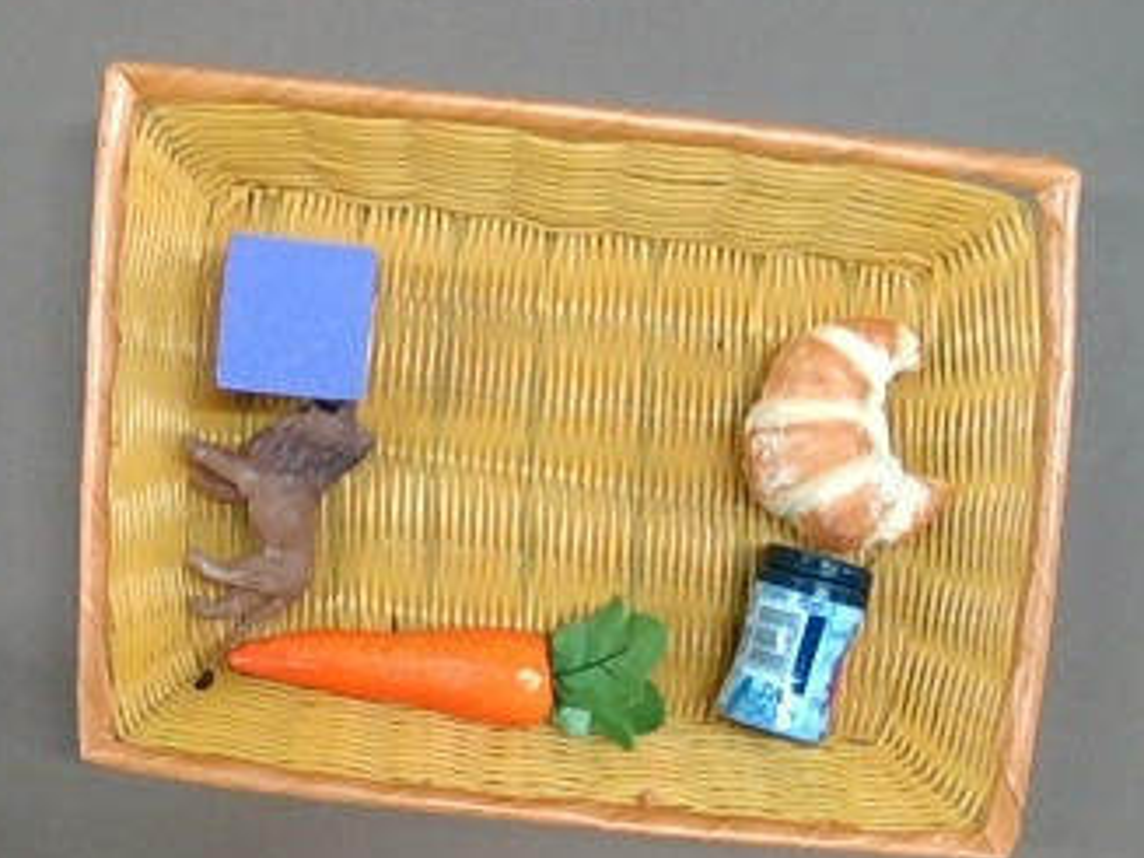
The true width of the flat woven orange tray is 0.396 metres.
